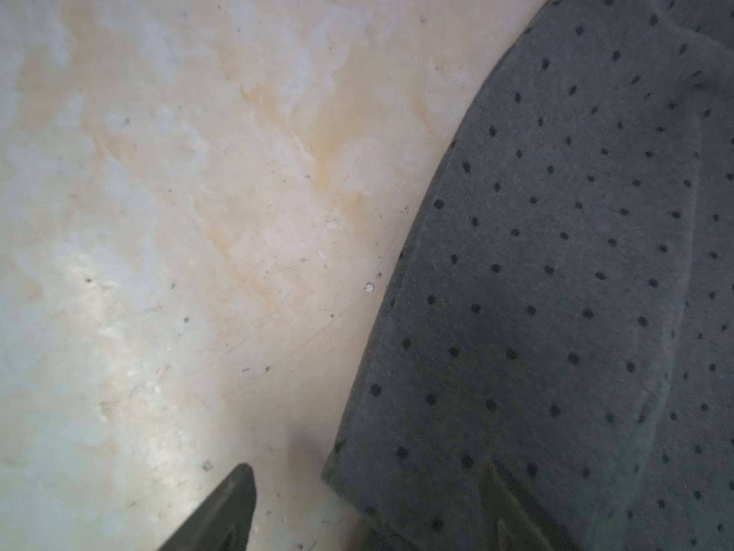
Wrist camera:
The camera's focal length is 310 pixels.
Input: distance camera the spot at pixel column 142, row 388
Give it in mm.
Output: 112 mm.
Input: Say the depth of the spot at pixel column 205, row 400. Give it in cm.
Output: 11.7 cm.
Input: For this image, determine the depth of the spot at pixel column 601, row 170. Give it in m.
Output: 0.156 m.
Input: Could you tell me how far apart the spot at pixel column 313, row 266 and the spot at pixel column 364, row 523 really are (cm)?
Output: 10.5 cm.
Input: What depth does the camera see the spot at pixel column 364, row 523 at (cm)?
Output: 12.9 cm.
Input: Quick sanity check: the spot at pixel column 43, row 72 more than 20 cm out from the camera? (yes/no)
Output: No.
